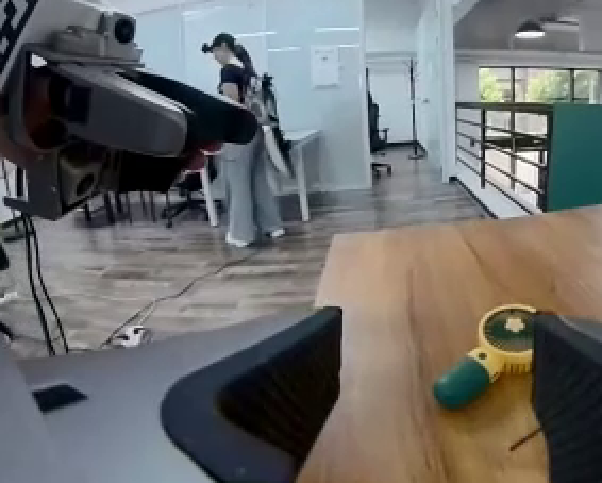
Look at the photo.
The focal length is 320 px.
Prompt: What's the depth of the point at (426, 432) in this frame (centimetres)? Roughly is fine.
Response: 28 centimetres

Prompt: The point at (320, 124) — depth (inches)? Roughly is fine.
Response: 145 inches

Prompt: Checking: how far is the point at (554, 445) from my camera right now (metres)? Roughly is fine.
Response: 0.07 metres

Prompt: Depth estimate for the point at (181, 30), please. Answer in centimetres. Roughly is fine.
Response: 370 centimetres

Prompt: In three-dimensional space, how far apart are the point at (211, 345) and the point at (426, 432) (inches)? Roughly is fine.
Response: 11 inches

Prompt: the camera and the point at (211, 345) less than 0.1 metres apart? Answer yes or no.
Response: yes

